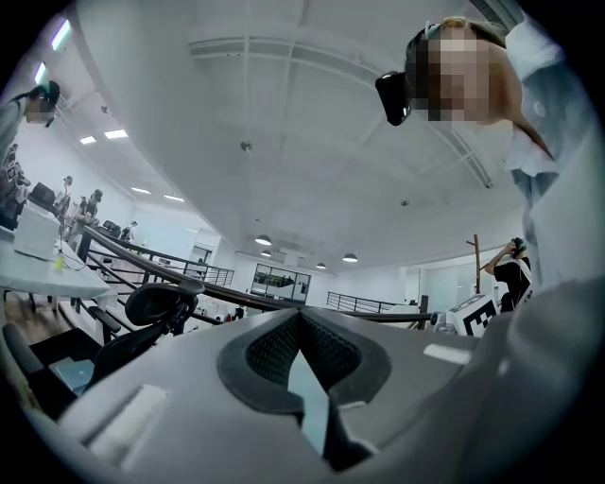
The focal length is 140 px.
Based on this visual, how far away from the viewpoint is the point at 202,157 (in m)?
2.31

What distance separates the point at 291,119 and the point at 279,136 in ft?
1.60

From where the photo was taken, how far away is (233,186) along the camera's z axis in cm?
395.1

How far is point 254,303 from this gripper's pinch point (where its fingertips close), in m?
0.91

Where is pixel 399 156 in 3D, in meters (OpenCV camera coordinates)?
(2.001, -1.671, 2.276)

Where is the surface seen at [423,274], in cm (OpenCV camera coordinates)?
(506.2, 143.3, 463.5)

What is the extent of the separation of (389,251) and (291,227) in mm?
3996

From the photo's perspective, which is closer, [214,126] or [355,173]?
[214,126]

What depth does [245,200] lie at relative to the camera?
4.74m

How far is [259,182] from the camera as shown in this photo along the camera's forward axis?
3.96 m

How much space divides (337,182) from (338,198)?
0.63 meters

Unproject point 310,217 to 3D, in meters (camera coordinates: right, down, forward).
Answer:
(0.403, -0.804, 5.220)

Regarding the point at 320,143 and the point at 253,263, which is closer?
the point at 320,143

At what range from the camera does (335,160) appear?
9.370ft

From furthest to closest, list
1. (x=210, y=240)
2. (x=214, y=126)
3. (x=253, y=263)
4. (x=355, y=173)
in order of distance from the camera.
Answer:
(x=253, y=263), (x=210, y=240), (x=355, y=173), (x=214, y=126)

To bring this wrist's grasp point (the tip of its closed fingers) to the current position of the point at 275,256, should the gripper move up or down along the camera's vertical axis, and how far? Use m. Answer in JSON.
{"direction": "down", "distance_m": 0.867}

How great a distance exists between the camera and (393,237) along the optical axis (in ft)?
14.73

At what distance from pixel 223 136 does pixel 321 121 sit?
2.10 metres

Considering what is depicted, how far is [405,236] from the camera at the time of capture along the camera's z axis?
13.404ft

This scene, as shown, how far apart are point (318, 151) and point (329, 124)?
2.240 feet

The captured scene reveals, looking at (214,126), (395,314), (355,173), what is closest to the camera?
(395,314)

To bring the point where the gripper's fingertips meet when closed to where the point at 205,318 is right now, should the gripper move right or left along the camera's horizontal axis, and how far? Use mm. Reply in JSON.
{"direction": "left", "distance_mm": 669}

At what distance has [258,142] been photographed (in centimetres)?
269.1

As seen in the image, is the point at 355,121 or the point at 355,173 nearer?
the point at 355,121

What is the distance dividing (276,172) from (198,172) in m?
1.90

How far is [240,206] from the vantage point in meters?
5.02

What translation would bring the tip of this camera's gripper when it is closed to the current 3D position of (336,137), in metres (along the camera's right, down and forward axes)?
(0.686, -2.002, 2.224)
